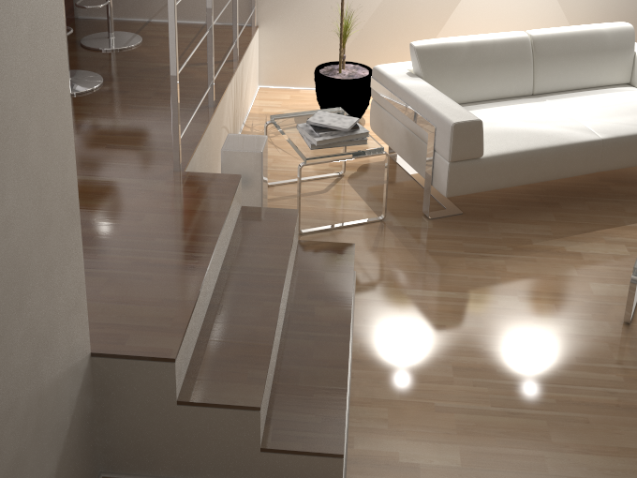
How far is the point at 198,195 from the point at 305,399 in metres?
0.98

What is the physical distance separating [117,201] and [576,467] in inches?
74.6

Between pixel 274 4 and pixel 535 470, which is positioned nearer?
pixel 535 470

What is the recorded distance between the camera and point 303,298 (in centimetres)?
330

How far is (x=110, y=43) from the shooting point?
5.01 meters

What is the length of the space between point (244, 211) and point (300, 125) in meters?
0.66

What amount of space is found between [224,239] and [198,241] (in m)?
0.18

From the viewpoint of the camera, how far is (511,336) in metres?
3.38

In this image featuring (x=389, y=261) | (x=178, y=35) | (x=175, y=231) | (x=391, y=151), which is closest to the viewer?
(x=175, y=231)

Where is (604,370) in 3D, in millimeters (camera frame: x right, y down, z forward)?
(1063, 475, 3224)

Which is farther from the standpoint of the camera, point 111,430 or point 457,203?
point 457,203

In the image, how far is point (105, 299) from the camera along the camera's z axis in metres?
2.73

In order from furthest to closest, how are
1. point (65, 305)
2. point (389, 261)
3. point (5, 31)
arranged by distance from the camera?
point (389, 261)
point (65, 305)
point (5, 31)

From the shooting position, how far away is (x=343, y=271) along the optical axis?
3.47 meters

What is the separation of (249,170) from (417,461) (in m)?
1.48

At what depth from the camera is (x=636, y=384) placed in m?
3.16

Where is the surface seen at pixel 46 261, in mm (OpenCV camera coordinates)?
(-671, 54, 2069)

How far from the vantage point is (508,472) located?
2791 millimetres

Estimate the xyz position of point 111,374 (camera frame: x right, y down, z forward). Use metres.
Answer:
(-0.61, 0.39, 2.54)

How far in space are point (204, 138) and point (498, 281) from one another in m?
1.51

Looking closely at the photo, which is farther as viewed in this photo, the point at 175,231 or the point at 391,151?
the point at 391,151

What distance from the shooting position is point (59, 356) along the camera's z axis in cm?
224

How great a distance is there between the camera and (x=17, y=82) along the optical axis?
5.80 ft
